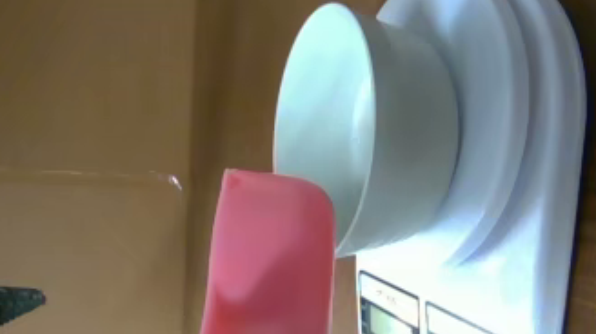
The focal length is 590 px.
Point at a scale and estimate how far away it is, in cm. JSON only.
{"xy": [464, 285], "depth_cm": 26.4}
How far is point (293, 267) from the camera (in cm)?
10.4
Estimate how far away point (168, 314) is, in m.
1.107
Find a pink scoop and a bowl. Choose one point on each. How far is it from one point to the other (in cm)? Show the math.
Pink scoop: pixel (271, 253), depth ≈ 10.5 cm
Bowl: pixel (400, 169), depth ≈ 23.0 cm
Gap in the image plane ≈ 6.6 cm
Depth gap = 23.0 - 10.5 = 12.5 cm
Total distance = √(gap in the image plane² + depth gap²) = √(6.6² + 12.5²) = 14.1 cm
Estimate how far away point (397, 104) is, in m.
0.227
